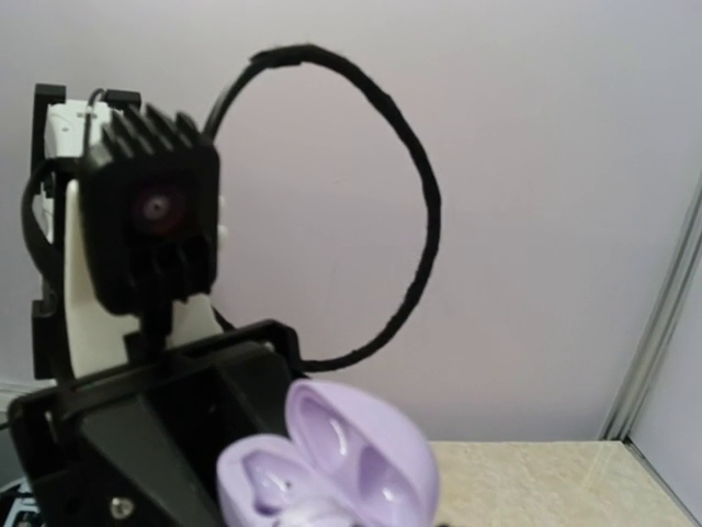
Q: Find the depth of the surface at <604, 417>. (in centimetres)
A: 88.4 centimetres
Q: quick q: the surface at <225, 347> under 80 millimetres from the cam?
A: no
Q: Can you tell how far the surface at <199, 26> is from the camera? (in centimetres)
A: 56.0 centimetres
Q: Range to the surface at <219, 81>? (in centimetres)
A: 58.6 centimetres
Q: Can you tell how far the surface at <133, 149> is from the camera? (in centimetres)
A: 12.4 centimetres
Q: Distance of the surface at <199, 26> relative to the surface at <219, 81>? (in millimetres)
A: 63 millimetres
